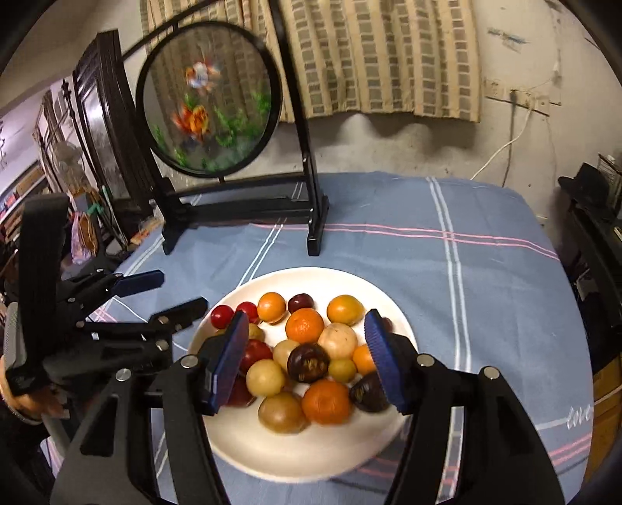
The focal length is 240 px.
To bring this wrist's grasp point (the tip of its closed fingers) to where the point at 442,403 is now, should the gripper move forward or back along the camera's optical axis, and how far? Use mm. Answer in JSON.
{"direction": "back", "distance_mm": 75}

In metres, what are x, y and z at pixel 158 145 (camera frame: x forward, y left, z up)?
(0.373, 0.297, 0.217)

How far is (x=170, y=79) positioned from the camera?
277 mm

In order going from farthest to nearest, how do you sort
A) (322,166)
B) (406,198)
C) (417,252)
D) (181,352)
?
(322,166), (406,198), (417,252), (181,352)

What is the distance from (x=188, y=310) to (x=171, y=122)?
0.373m

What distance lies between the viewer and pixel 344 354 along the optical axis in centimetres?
22.1

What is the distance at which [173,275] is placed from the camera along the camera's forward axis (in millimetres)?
407

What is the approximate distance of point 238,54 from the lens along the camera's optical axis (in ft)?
0.806

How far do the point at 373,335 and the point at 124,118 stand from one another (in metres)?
1.686

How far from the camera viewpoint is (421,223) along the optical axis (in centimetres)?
36.3

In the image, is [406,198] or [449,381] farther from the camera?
[406,198]

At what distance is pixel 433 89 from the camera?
543 mm

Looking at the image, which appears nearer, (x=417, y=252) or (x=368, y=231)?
(x=417, y=252)

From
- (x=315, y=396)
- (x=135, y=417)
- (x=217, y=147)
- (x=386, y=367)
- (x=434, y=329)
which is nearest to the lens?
(x=135, y=417)

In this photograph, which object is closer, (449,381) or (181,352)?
(449,381)

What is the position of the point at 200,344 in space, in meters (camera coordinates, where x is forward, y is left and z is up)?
(0.255, 0.131, -0.111)

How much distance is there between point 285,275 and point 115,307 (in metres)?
0.368

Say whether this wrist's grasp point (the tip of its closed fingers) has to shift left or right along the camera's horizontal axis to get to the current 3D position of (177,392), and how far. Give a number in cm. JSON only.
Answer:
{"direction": "left", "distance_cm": 4.2}

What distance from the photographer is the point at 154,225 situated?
45.72 inches

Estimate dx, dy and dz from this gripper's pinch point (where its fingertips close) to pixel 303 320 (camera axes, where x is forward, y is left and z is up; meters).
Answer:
(0.122, 0.006, -0.035)

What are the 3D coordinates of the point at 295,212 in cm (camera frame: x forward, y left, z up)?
(42.4, 2.2, 7.4)

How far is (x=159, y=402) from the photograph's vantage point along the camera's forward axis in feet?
0.196

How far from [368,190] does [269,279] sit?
0.290 metres

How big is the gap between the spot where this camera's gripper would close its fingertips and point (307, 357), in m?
0.093

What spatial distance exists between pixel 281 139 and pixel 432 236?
863 mm

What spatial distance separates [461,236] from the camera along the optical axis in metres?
0.323

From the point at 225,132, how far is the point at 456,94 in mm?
742
